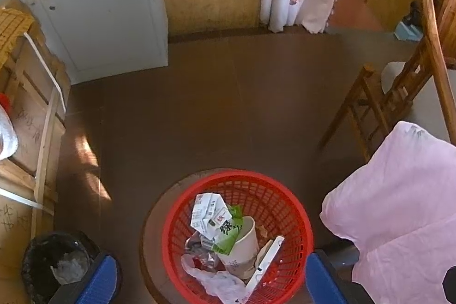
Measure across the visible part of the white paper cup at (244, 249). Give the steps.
Physical span ≈ 7.5 cm
Endpoints: (229, 272), (256, 233)
Apparent span = √((256 - 229)² + (272 - 233)²) = 47 px
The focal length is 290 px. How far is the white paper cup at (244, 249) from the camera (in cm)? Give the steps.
Depth = focal length × physical span / apparent span = 290 × 7.5 / 47 = 46.3 cm
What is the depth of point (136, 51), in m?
1.116
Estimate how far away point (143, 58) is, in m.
1.165
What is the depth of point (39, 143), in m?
0.884
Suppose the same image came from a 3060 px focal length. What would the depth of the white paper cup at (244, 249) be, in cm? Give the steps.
Depth = focal length × physical span / apparent span = 3060 × 7.5 / 47 = 488.3 cm
